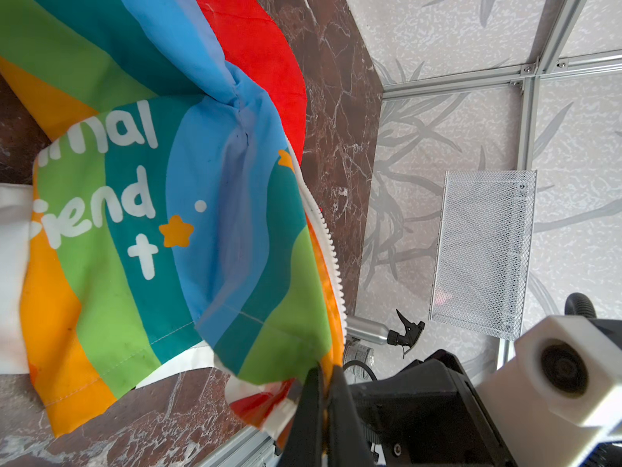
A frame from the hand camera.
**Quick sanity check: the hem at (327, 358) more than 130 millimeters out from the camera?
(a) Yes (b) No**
b

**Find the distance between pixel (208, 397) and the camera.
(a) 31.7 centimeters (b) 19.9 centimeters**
a

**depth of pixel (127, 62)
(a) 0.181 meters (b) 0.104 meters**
a

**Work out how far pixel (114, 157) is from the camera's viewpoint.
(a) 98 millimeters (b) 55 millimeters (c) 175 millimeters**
c

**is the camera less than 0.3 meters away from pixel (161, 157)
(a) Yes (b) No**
a

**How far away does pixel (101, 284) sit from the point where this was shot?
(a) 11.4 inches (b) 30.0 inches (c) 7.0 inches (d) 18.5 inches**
c

